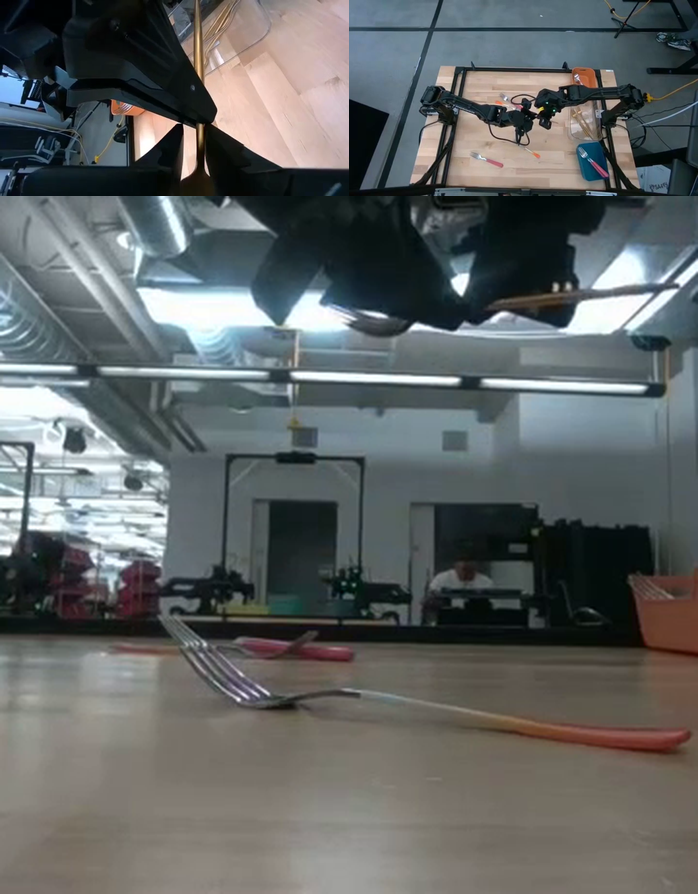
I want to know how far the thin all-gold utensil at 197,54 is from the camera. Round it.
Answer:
The depth is 5 inches.
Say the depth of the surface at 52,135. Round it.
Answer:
Depth: 152 inches.
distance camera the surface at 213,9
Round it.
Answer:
Looks like 17 inches.
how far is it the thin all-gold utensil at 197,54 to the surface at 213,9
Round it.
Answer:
Best guess: 15 inches.
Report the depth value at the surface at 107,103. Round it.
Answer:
Its depth is about 129 inches.
